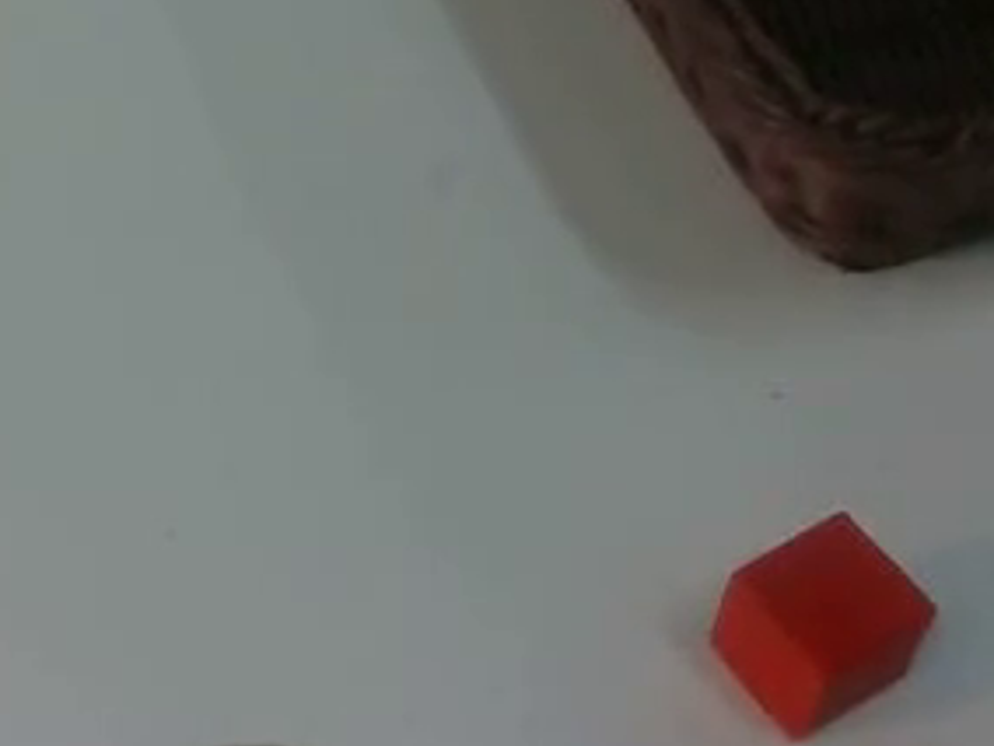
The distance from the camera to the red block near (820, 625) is 42.6 cm.
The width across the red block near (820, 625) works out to 3.9 cm.
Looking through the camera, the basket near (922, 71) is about 54.8 cm away.
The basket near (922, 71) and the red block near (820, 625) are 18.2 cm apart.
